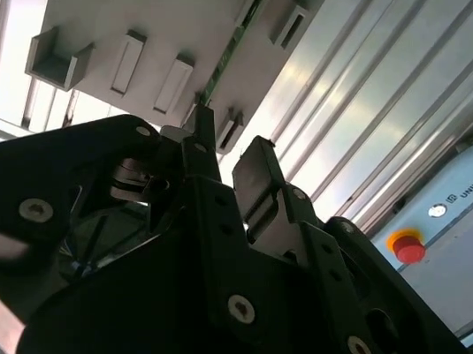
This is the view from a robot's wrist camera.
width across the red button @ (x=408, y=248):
3 centimetres
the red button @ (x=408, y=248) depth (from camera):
36 centimetres
